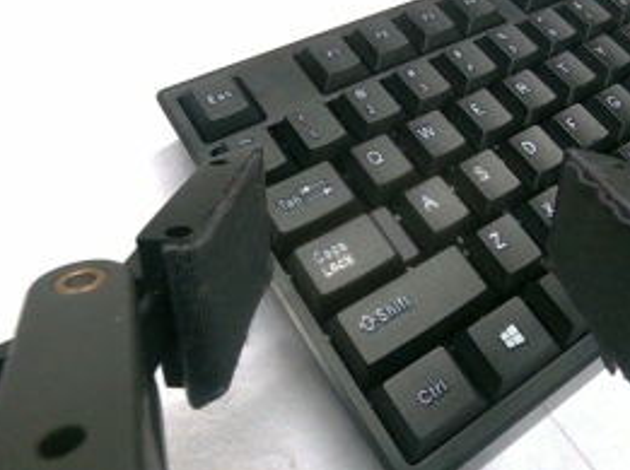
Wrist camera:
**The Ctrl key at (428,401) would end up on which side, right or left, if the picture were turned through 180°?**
Left.

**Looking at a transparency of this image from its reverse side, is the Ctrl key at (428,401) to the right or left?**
Left.

